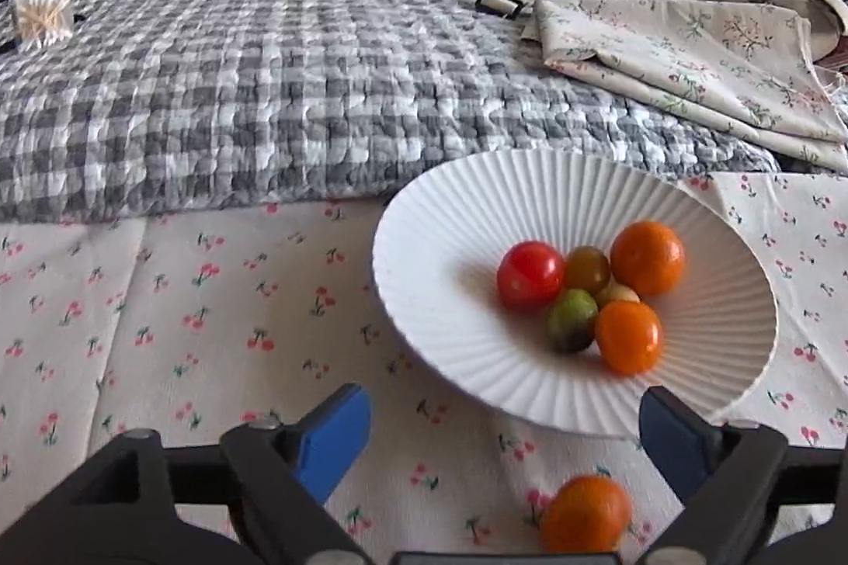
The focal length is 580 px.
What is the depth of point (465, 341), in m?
0.27
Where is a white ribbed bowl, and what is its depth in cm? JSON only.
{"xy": [715, 359], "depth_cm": 27.1}
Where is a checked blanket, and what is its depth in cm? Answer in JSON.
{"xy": [241, 88], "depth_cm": 36.0}
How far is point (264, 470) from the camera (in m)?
0.08
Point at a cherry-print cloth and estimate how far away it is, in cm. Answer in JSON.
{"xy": [125, 297], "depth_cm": 28.1}
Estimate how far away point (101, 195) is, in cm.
31.3
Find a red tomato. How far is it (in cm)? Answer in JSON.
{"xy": [530, 275], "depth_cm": 29.6}
